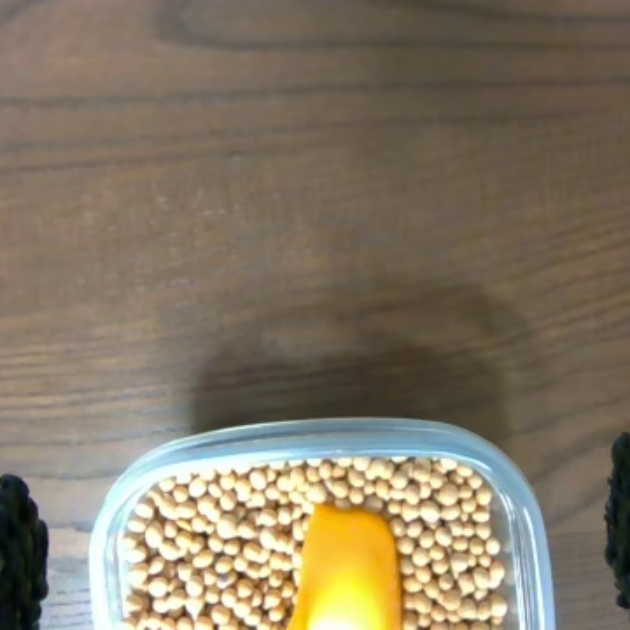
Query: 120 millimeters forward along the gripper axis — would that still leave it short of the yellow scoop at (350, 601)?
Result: No.
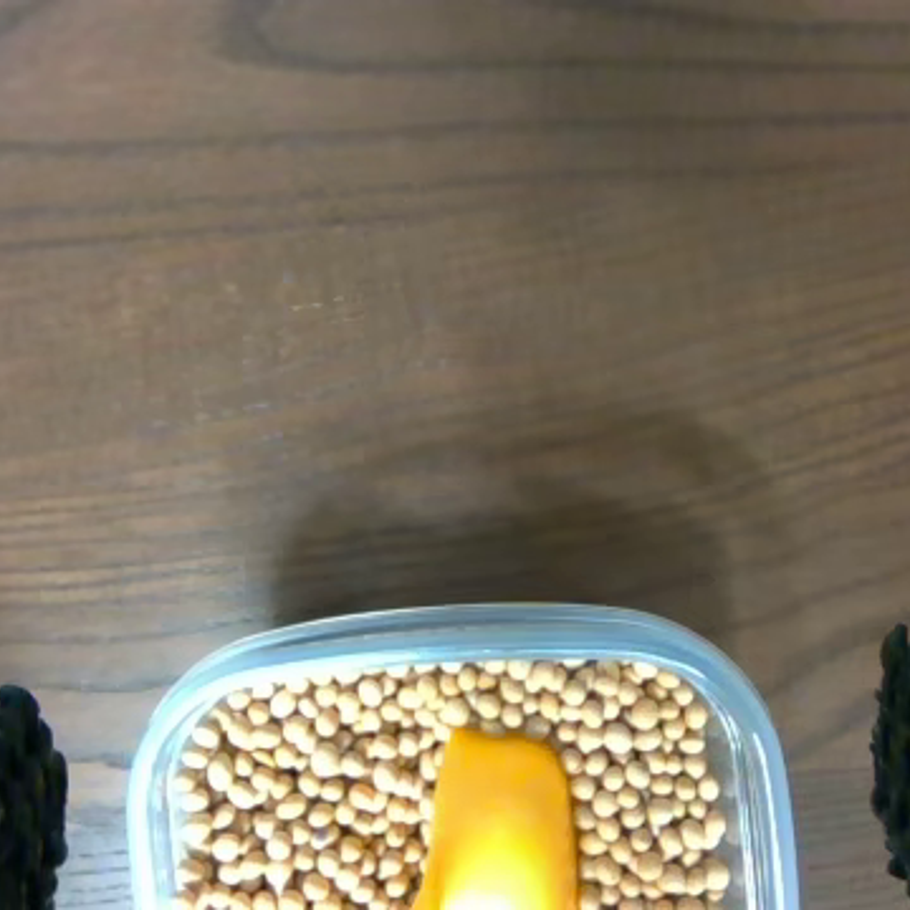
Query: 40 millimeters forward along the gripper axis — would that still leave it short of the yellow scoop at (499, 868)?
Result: Yes.
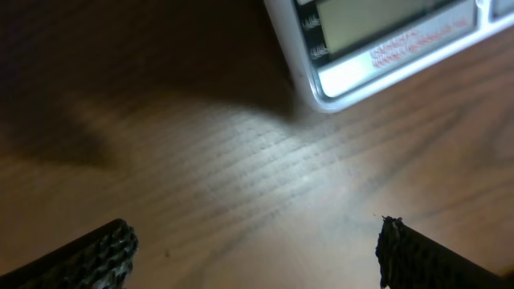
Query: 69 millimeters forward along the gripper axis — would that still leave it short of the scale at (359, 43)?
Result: No.
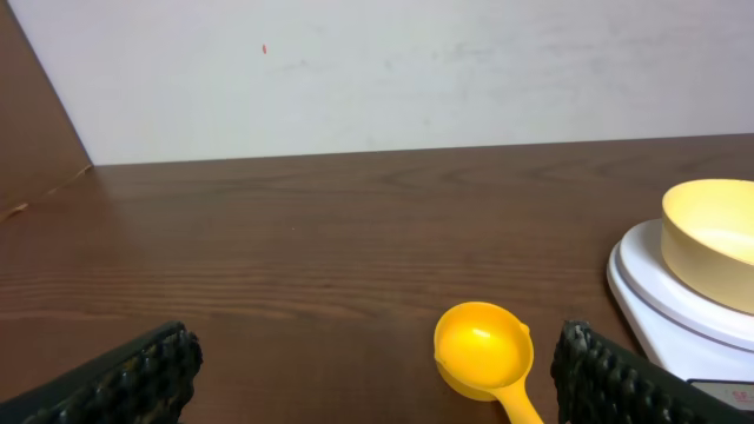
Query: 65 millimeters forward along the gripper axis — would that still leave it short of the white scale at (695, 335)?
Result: Yes.
